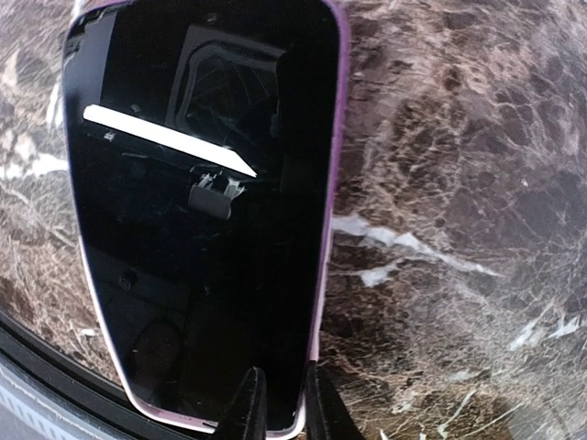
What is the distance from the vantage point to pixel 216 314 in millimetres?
88

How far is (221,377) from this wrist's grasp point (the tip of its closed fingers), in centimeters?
2.3

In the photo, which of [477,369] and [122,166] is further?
[477,369]

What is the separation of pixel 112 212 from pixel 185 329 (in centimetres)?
4.2

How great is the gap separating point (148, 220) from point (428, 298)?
0.299 feet

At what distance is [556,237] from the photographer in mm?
86

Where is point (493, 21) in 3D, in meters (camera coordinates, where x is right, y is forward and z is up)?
(0.065, 0.069, 0.062)

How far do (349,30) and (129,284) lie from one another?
9.8cm

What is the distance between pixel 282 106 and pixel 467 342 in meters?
0.107

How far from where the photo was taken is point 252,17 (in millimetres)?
62

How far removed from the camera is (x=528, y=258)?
9.0 cm

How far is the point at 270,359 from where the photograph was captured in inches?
3.64

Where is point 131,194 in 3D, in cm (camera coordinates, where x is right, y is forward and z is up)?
(-4.1, 7.7, 0.7)

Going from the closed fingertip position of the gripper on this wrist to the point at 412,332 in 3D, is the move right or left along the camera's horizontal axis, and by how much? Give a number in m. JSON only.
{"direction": "right", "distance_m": 0.045}

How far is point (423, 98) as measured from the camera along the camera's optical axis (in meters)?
0.079

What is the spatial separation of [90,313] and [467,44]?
169 mm

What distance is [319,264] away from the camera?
3.21 inches

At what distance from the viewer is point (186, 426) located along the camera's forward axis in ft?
0.370

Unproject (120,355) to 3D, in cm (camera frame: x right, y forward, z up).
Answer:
(-6.2, 10.0, -5.0)

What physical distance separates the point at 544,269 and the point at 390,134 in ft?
0.266

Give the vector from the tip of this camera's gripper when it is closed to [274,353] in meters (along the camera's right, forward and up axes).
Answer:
(-0.004, -0.002, 0.011)

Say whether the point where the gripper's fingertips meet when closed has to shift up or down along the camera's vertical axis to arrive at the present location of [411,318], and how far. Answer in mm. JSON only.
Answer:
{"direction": "up", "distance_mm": 18}

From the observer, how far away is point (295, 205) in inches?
3.01

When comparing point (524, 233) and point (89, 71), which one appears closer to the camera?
point (89, 71)
